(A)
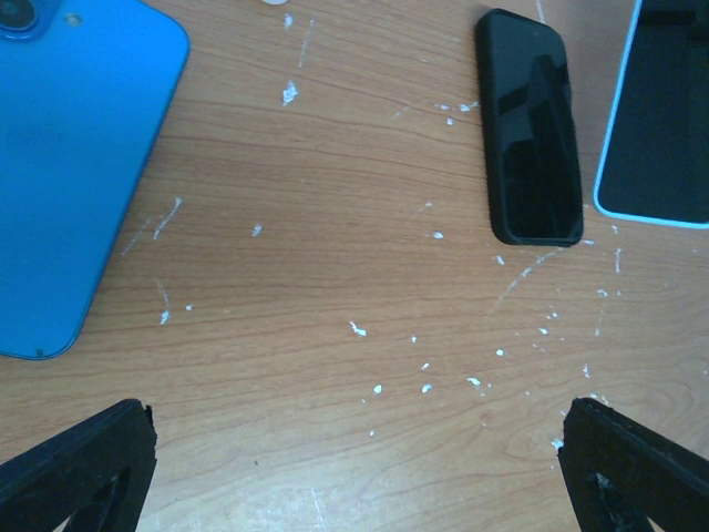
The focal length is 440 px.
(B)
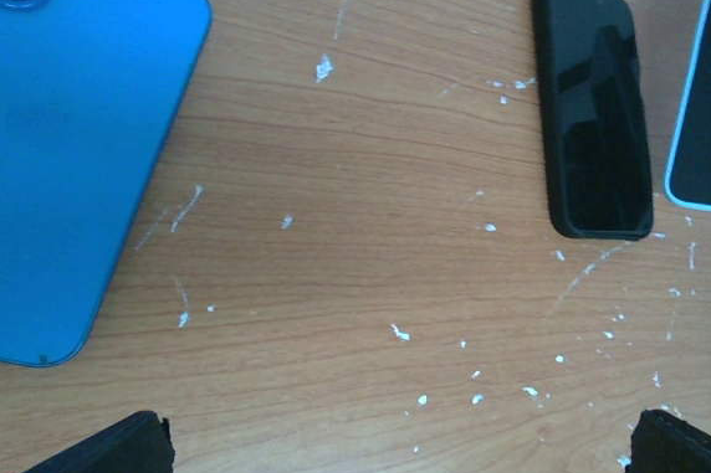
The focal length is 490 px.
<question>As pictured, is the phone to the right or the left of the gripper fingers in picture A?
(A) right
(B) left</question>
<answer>(A) right</answer>
